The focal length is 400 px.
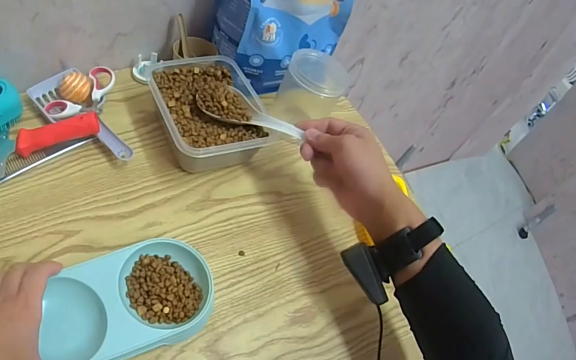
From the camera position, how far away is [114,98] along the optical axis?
1.758ft

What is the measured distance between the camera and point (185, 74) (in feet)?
1.75

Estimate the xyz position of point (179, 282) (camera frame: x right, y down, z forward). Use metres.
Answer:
(-0.112, 0.106, 0.395)

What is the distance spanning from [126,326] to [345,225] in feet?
1.10

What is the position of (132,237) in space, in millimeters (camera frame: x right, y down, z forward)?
(-178, 65, 431)

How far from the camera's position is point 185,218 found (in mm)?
467

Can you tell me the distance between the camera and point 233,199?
1.671ft

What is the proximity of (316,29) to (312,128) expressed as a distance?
7.85 inches

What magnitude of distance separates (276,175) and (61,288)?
31.8 centimetres

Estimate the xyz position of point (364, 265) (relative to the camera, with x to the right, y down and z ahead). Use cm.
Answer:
(8.5, 8.8, 42.2)

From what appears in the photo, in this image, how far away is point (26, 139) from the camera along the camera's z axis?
0.42 meters

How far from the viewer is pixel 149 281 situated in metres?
0.38

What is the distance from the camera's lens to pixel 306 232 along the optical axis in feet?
1.72

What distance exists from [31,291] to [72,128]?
0.23 metres

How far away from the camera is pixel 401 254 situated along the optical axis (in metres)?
0.41

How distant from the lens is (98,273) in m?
0.36
